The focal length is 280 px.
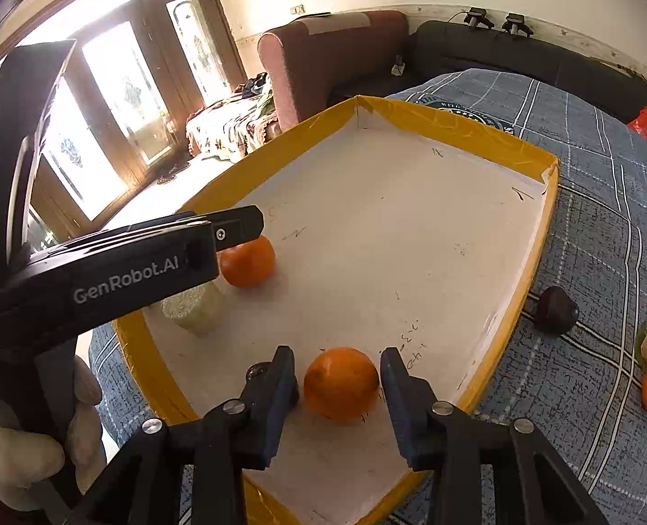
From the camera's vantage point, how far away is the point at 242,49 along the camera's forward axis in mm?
2375

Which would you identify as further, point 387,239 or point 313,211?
point 313,211

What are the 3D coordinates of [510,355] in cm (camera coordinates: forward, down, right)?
(12.6, 5.1, 10.5)

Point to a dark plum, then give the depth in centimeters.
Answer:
(556,310), 11.6 centimeters

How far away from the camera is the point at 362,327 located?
0.509 feet

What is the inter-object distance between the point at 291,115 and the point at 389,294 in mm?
1321

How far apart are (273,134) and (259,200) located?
137.3 centimetres

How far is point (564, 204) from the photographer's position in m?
0.183

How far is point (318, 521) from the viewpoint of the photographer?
0.090 metres

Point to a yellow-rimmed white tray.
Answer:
(538, 241)

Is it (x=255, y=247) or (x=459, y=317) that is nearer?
(x=459, y=317)

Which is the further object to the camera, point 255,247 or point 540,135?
point 540,135

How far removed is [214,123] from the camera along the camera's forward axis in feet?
6.042

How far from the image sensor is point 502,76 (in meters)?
0.402

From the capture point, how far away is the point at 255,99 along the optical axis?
191.9 centimetres

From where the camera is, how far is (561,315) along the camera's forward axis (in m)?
0.115

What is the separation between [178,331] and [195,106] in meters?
3.139

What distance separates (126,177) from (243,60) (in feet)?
5.928

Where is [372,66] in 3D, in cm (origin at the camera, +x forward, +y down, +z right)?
(123.9, -107.8, 24.9)
